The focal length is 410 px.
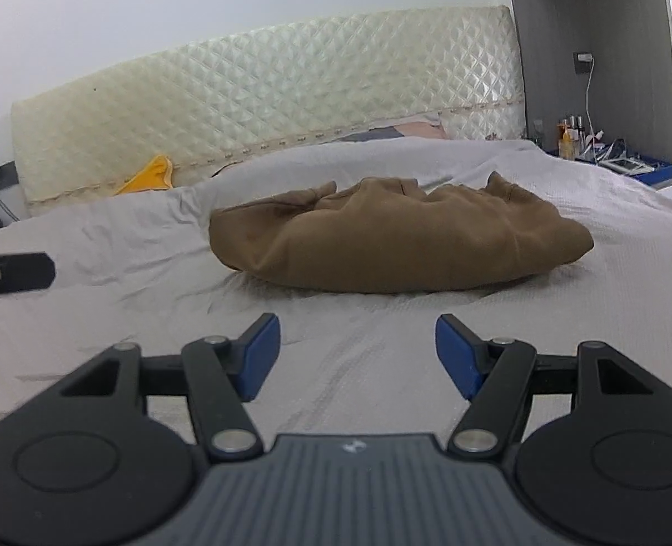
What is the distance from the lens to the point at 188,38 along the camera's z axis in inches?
40.84

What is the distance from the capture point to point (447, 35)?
115.0cm

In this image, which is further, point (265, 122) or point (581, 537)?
point (265, 122)

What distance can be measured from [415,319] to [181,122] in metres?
0.95

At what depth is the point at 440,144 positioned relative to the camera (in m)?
0.97

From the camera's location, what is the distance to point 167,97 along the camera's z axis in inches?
42.06

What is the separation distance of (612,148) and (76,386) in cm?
166.7

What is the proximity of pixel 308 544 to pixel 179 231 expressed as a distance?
3.062 ft

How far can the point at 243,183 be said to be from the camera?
89.1 centimetres

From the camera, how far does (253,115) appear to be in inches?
45.21

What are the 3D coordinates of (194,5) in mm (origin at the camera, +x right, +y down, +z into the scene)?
(-446, -793, 998)

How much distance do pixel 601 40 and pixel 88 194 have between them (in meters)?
1.91

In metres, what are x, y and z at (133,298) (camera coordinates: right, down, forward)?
(-0.385, 0.056, 0.714)

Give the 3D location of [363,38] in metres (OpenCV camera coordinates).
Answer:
(0.080, -0.719, 1.117)

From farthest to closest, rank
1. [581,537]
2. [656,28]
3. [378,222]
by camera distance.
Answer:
[656,28]
[378,222]
[581,537]

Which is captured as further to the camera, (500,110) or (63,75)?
(500,110)

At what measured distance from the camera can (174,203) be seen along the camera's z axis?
3.014ft

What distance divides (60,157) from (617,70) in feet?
6.50

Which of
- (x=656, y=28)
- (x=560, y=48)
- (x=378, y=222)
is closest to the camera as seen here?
(x=378, y=222)

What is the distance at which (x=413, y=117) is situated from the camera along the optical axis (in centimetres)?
123.5

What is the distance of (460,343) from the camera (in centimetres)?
10.2

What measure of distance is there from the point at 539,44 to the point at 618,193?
0.85m

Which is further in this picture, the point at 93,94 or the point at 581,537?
the point at 93,94
